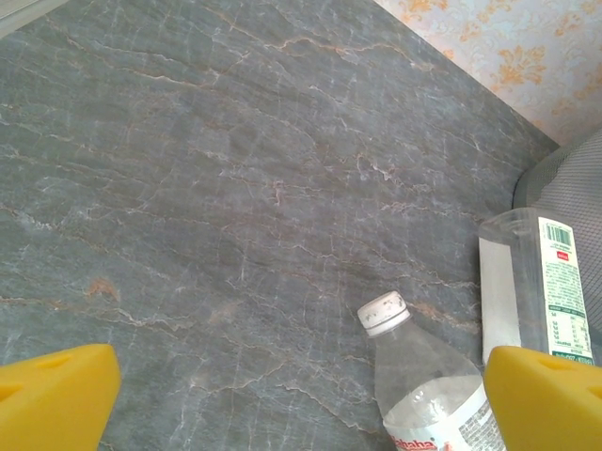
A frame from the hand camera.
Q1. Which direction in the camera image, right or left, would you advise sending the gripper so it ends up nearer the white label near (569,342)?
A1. right

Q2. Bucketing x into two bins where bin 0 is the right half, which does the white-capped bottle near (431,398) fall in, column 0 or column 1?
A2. column 0

